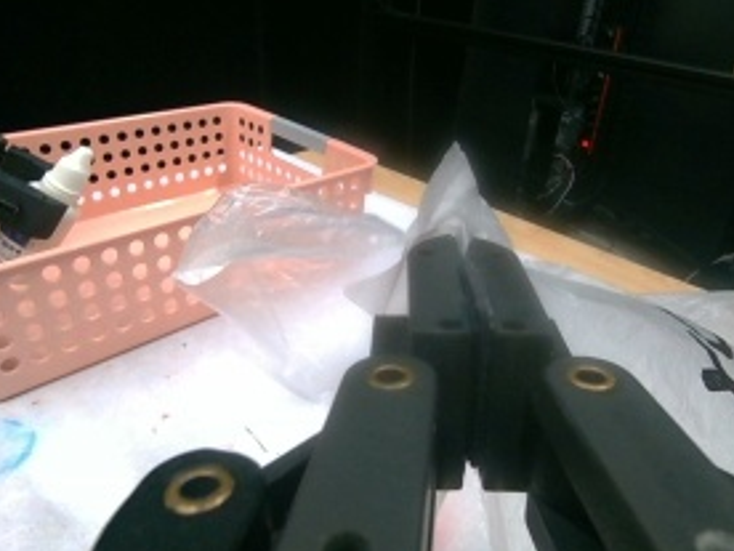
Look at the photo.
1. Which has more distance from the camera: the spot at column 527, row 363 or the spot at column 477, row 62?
The spot at column 477, row 62
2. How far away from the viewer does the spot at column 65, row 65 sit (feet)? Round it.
3 ft
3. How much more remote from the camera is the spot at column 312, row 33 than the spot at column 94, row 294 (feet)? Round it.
3 ft
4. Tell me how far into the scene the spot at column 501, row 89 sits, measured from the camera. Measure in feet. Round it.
5 ft
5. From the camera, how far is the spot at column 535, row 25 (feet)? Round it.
5 ft
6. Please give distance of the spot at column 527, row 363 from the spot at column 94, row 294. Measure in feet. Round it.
1 ft
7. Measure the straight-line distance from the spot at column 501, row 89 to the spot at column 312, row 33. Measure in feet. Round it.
2 ft
